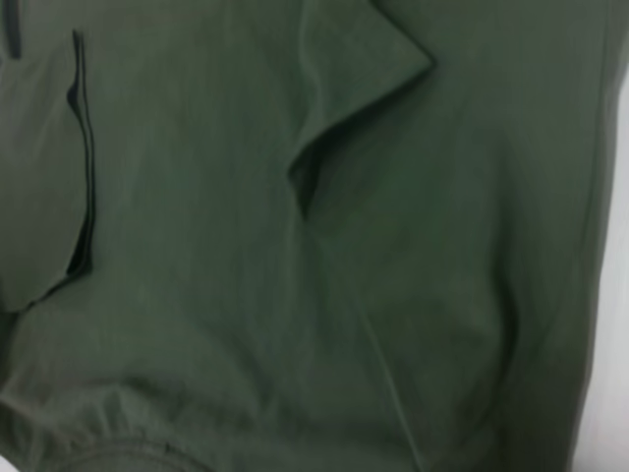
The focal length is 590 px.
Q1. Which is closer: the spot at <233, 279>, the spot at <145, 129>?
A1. The spot at <233, 279>

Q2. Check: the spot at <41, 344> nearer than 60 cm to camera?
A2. Yes

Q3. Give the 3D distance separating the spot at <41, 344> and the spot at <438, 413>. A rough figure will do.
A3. 28 cm

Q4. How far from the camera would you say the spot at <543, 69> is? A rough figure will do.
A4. 21 cm

